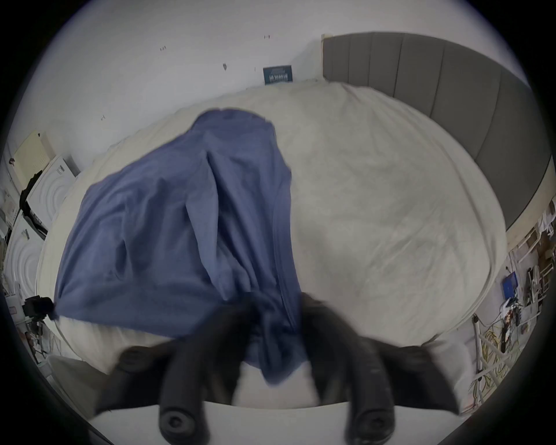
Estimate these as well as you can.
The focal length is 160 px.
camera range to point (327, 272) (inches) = 6
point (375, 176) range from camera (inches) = 8
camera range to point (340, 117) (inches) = 12
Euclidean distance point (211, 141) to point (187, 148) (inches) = 2
